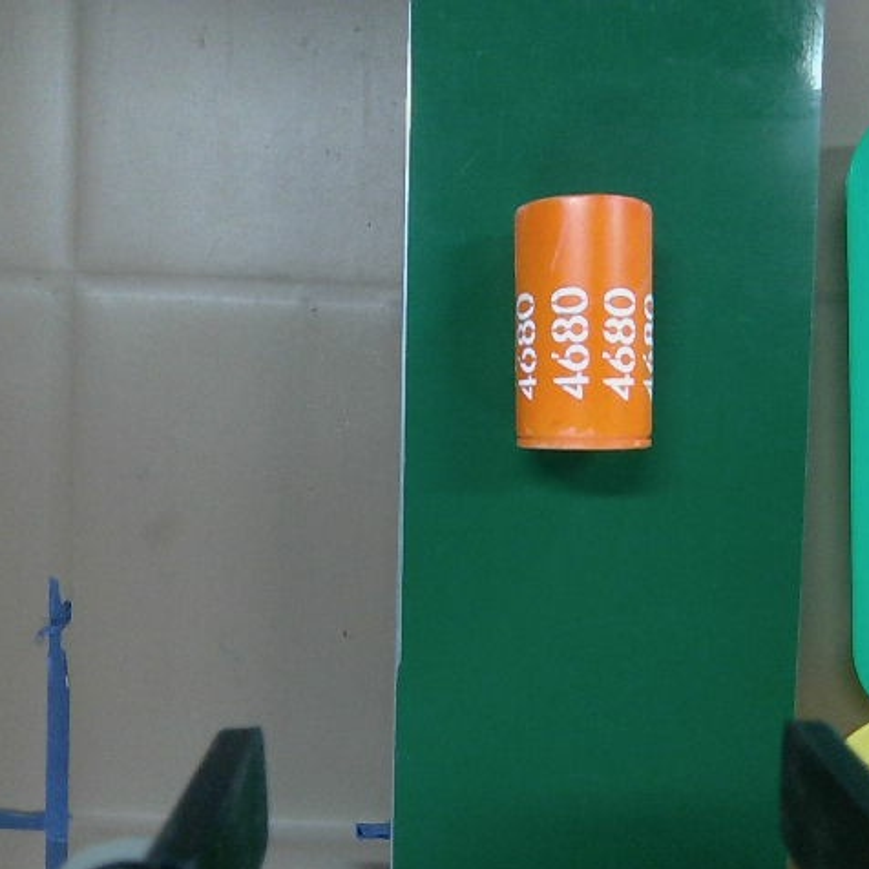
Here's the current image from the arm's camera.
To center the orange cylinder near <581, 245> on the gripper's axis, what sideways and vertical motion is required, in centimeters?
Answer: 2.7 centimeters right / 10.9 centimeters up
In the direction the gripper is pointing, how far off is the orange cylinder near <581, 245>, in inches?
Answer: 4.6 inches
